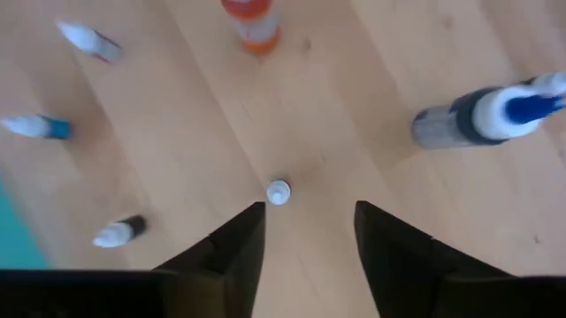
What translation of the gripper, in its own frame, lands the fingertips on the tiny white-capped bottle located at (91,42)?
left by 160 mm / up by 67 mm / forward by 139 mm
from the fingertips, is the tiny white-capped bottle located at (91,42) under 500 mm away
yes
